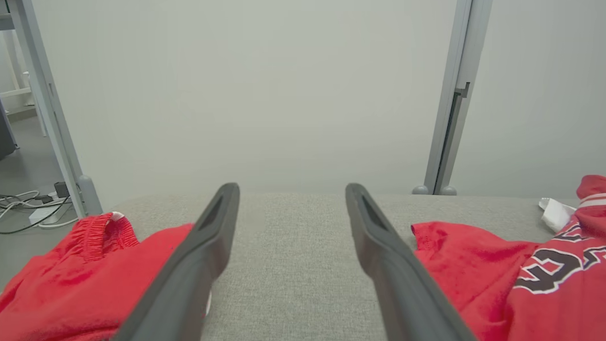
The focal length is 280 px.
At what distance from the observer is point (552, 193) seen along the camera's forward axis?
2.321ft

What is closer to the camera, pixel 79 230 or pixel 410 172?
pixel 79 230

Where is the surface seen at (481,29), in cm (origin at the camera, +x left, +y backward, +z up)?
(-37.7, -58.2, 29.7)

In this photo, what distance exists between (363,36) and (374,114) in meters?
0.173

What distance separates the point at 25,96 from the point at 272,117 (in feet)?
11.365

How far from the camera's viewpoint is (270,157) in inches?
29.07

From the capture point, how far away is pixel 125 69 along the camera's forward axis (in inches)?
26.64

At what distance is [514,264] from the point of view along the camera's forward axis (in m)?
0.271

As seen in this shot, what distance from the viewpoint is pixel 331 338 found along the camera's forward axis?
217mm

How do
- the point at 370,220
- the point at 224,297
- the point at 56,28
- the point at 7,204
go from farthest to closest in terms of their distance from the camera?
the point at 7,204 > the point at 56,28 > the point at 224,297 > the point at 370,220

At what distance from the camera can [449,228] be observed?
0.309m

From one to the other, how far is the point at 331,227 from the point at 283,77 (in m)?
0.423

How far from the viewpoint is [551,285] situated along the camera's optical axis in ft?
0.732

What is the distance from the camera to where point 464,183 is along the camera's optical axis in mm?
725

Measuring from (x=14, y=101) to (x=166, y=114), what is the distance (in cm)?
320.4

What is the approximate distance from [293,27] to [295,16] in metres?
0.022

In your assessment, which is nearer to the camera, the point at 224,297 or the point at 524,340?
the point at 524,340

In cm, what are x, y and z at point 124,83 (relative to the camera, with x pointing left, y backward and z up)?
(44.5, -69.0, 21.7)

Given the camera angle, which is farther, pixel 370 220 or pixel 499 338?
pixel 499 338

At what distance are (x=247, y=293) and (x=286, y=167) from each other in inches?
19.77

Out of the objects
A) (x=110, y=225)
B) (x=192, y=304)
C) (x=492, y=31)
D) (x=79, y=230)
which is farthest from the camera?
(x=492, y=31)

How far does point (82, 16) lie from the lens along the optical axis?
63.2cm

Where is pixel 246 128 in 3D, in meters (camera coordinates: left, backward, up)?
(0.142, -0.712, 0.105)
